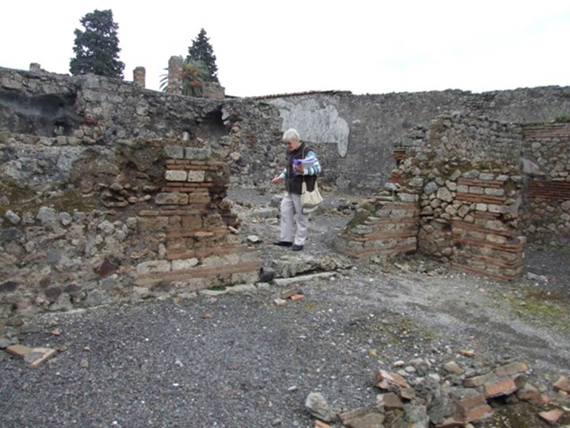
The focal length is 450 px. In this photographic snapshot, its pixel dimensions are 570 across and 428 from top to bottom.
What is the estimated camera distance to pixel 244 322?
412 centimetres

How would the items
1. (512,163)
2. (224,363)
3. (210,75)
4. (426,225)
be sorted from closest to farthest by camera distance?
(224,363) < (426,225) < (512,163) < (210,75)

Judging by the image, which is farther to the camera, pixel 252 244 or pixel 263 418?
pixel 252 244

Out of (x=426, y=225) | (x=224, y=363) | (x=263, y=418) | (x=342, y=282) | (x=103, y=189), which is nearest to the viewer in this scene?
(x=263, y=418)

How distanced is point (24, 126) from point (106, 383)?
737 centimetres

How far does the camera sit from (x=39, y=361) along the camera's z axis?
10.3ft

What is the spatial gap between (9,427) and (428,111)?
15356 millimetres

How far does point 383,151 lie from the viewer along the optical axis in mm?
16734

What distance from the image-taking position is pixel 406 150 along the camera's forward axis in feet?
32.0

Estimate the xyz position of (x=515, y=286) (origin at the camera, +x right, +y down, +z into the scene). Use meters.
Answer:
(3.24, 1.02, 6.39)

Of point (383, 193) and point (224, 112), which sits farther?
point (224, 112)

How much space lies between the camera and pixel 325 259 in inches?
237

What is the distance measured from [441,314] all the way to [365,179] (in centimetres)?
1221

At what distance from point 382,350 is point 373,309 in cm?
91

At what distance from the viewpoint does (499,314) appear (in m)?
5.12

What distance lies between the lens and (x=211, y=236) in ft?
15.5

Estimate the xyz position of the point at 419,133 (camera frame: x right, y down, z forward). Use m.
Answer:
(2.88, -1.72, 9.73)

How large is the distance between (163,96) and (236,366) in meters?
8.78

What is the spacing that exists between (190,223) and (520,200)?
5.00 m

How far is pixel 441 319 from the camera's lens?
476cm

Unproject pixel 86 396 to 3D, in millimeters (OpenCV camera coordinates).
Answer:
(-1257, 1155, 2879)

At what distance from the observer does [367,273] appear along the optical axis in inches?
243

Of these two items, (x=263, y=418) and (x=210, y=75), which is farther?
(x=210, y=75)
